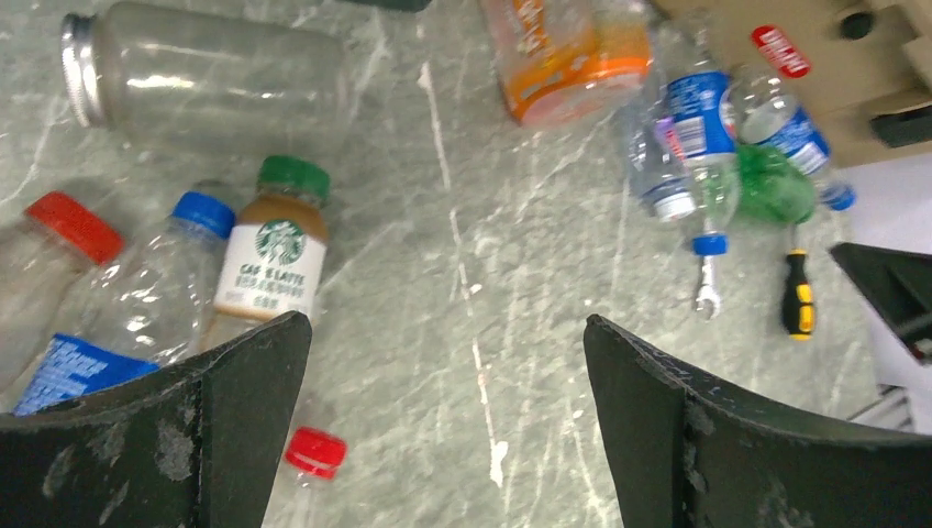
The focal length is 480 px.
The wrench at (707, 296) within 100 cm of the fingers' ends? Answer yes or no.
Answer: Yes
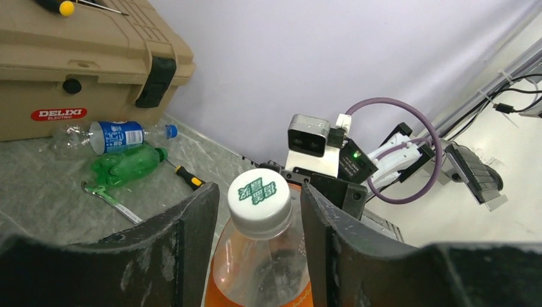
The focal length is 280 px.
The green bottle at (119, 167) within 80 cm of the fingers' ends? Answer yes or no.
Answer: Yes
